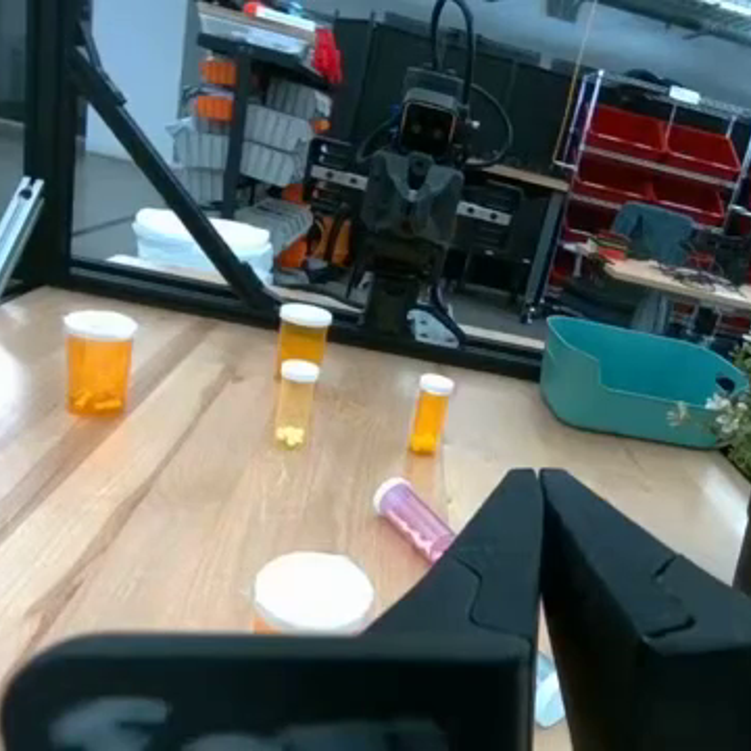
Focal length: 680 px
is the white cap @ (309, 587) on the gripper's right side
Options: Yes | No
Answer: No
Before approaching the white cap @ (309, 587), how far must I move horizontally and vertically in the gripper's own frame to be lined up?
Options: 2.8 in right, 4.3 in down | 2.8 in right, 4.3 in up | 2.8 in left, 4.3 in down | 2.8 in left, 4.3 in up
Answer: 2.8 in left, 4.3 in down
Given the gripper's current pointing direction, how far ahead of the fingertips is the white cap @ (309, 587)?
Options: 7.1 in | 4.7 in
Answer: 4.7 in
